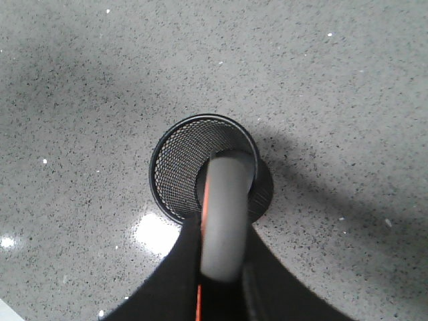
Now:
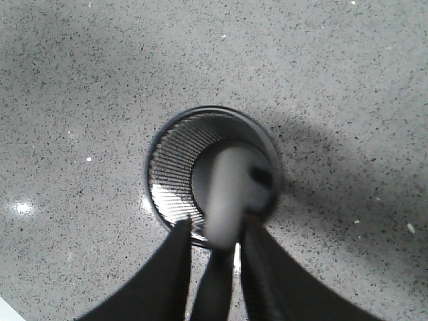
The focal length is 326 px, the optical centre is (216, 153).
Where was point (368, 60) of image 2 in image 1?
[344, 81]
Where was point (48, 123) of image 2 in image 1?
[59, 139]
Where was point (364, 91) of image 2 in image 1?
[342, 107]
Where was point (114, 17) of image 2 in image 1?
[123, 47]
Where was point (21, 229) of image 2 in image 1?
[30, 238]
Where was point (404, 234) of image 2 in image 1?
[383, 228]
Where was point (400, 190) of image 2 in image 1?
[377, 190]
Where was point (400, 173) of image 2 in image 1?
[377, 175]
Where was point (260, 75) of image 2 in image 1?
[253, 95]
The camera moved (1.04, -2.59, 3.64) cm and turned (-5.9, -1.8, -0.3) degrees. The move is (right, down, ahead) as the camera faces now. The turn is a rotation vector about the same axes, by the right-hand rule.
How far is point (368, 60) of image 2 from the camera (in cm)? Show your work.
In image 1: (344, 81)
Lens distortion: small
Corrected for the turn = (344, 81) rotated by (5.9, 1.8, 0.3) degrees = (360, 44)
Disparity in y = 44 − 60 = -16 px
Pixels from centre = 44 − 153 = -109 px
Depth = (focal length × move down − pixels from centre × move ahead) ÷ disparity = (326 × (-2.59) − (-109) × 3.64) ÷ (-16) = (-844.34 − (-396.76)) ÷ (-16) = -447.58 ÷ (-16) = 28.0 cm
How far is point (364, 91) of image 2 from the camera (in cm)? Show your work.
In image 1: (342, 107)
Lens distortion: small
Corrected for the turn = (342, 107) rotated by (5.9, 1.8, 0.3) degrees = (357, 72)
Disparity in y = 72 − 91 = -19 px
Pixels from centre = 72 − 153 = -81 px
Depth = (focal length × move down − pixels from centre × move ahead) ÷ disparity = (326 × (-2.59) − (-81) × 3.64) ÷ (-19) = (-844.34 − (-294.84)) ÷ (-19) = -549.5 ÷ (-19) = 28.9 cm
